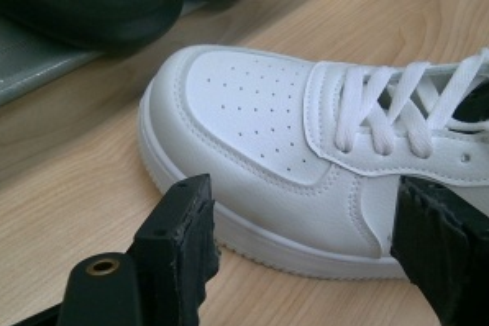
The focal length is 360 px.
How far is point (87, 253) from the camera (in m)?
0.16
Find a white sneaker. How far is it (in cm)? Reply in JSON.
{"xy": [269, 120], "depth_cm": 16.1}
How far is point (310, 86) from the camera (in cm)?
16.5
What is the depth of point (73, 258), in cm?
16.2
